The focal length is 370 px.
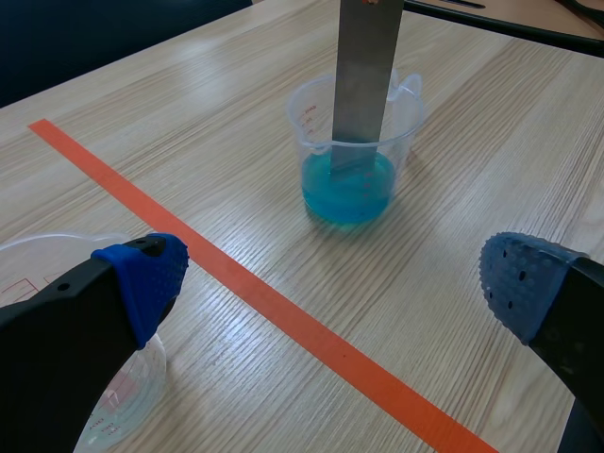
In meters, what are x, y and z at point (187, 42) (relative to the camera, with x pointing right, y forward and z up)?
(-0.170, 0.529, 0.275)

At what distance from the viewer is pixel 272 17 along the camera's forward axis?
1.911ft

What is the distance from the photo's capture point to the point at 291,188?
1.063 ft

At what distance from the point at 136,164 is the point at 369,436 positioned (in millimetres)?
304

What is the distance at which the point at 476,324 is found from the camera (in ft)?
0.77

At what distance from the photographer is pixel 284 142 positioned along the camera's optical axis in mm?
366

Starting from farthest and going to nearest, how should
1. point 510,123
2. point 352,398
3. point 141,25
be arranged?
point 141,25 → point 510,123 → point 352,398

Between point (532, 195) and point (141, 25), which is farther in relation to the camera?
point (141, 25)

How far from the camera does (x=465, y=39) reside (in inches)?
20.01

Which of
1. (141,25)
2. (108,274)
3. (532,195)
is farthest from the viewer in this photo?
(141,25)

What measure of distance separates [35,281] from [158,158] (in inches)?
7.65

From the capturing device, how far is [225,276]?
26.5cm

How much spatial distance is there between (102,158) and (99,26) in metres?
0.27

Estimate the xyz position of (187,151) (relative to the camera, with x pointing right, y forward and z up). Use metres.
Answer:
(-0.116, 0.363, 0.081)

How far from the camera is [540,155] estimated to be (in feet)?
1.12

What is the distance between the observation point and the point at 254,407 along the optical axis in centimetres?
20.9

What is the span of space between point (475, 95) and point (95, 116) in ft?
1.39

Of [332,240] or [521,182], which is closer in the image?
[332,240]

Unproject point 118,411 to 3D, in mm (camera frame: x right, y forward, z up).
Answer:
(-97, 190, -92)

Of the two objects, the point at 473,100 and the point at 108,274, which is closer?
the point at 108,274

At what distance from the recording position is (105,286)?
3.11 inches

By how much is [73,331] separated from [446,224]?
0.27m

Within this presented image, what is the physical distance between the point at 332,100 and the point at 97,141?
252 mm
